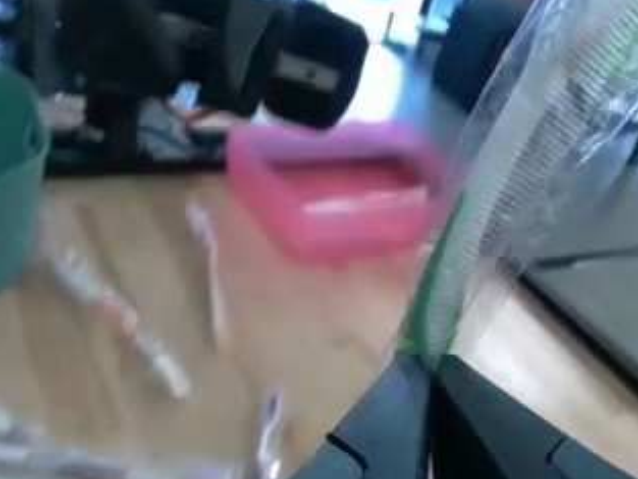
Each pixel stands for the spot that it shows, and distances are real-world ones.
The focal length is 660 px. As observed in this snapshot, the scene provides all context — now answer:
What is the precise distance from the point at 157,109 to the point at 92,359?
36.8cm

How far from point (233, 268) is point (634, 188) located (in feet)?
10.744

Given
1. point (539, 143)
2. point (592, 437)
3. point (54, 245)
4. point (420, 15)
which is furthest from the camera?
point (420, 15)

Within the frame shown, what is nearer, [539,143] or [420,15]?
[539,143]

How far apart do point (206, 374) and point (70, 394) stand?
0.315ft

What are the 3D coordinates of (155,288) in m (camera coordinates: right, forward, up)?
(-0.138, 0.582, -0.042)

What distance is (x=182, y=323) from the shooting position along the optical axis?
55.1 centimetres

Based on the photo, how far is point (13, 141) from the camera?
1.977ft

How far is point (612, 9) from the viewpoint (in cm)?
10.6

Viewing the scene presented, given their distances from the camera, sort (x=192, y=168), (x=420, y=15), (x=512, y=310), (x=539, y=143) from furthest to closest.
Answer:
(x=420, y=15) → (x=192, y=168) → (x=512, y=310) → (x=539, y=143)

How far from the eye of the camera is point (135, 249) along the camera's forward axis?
2.043 ft

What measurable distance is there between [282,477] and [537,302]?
0.377 meters

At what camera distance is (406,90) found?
12.270ft

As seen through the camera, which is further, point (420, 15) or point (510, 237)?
point (420, 15)

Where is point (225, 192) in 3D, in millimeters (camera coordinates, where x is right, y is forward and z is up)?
(-101, 745, 51)

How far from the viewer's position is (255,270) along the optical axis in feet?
2.089

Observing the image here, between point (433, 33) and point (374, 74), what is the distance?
670 millimetres

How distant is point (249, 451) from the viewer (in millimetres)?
456

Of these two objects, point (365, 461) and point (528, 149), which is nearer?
point (365, 461)

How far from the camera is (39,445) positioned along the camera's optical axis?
0.426 meters

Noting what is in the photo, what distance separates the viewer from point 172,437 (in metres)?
0.453

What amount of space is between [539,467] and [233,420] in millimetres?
432

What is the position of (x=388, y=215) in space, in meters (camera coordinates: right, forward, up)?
(0.073, 0.684, 0.025)
